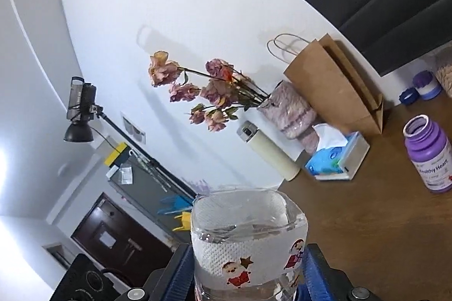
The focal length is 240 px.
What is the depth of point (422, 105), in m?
0.402
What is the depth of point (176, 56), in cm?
86.4
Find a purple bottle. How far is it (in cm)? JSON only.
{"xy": [433, 158], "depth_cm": 22.6}
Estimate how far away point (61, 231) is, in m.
3.407
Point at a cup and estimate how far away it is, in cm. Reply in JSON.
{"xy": [248, 254], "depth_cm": 10.5}
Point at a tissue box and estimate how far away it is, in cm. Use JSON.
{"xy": [337, 158], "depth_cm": 47.5}
